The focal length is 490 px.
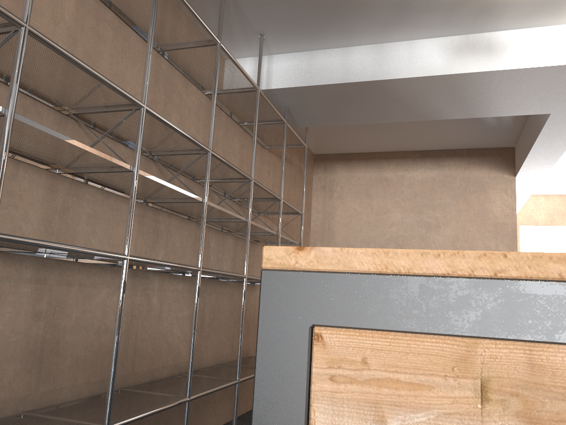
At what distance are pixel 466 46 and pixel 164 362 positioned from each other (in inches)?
99.1

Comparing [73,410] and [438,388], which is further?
[73,410]

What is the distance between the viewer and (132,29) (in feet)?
7.85

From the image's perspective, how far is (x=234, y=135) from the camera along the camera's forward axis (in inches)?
140

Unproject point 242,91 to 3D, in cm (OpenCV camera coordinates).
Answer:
(-25, -74, 303)

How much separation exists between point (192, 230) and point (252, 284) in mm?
1069

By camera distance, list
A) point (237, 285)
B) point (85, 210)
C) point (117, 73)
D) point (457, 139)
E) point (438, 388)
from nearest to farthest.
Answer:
1. point (438, 388)
2. point (85, 210)
3. point (117, 73)
4. point (237, 285)
5. point (457, 139)

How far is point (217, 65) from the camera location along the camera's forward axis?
2.45 meters

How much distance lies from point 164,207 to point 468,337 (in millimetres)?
2339

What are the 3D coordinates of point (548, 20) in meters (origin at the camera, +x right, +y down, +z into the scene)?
(1.49, -1.07, 2.74)

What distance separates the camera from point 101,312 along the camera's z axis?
7.16 feet

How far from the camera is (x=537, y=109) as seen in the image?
3.34 metres

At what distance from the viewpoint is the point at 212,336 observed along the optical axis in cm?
323

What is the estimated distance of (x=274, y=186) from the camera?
4428 mm

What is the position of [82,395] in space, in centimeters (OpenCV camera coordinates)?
(-84, 78, 206)

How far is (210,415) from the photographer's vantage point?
3205mm

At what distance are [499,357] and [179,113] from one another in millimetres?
2615

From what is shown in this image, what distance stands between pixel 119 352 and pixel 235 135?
1.82 m

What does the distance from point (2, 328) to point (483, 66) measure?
2.74 meters

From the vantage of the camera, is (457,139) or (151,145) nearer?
(151,145)

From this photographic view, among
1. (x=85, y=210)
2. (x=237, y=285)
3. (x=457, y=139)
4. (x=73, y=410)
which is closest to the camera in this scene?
(x=73, y=410)

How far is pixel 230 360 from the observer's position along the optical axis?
3495 millimetres
